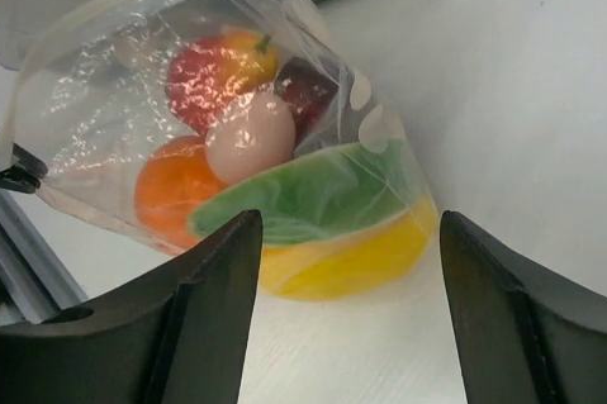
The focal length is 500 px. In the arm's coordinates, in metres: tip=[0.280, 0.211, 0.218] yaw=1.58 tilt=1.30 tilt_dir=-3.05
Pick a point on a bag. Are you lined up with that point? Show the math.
Bag: pixel (181, 101)
Spot straight below the gripper: (443, 306)
Offset right in the picture ≈ -0.108 m
Offset up in the picture ≈ 0.091 m
Picture right, in the arm's axes = (cos(yaw), sin(yaw)) = (cos(1.58), sin(1.58)) = (-0.009, 1.000)
Picture up, in the arm's axes = (-sin(yaw), cos(yaw)) = (-1.000, -0.009)
Move = offset right × picture right + offset up × picture up = -0.108 × (-0.009, 1.000) + 0.091 × (-1.000, -0.009) = (-0.090, -0.109) m
Target = tip + move = (0.280, 0.211) + (-0.090, -0.109) = (0.190, 0.102) m
Distance to move = √((-0.090)² + (-0.109)²) = 0.141 m
Lined up (within 0.02 m)? 0.141 ≥ 0.02, so no
